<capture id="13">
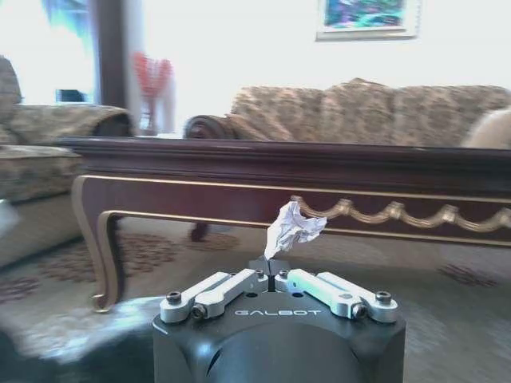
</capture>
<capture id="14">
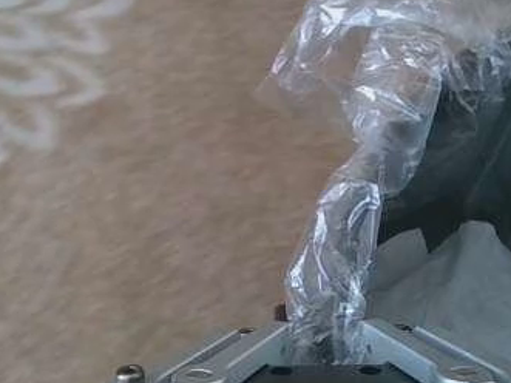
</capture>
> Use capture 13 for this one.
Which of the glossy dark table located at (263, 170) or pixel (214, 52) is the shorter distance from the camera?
the glossy dark table located at (263, 170)
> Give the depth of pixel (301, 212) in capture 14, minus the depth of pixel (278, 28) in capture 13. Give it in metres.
-2.22 m
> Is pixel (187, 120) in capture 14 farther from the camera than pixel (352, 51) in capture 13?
no
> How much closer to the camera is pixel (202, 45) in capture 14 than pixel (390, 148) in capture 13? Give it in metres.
0.12 m
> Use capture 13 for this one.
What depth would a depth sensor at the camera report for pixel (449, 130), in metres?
2.20 m
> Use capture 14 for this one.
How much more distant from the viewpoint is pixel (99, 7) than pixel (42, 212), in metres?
0.09 m
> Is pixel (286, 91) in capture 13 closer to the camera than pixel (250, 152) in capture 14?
no
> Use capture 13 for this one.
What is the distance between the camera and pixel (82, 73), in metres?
2.81 m
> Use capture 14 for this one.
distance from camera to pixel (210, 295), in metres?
0.44 m
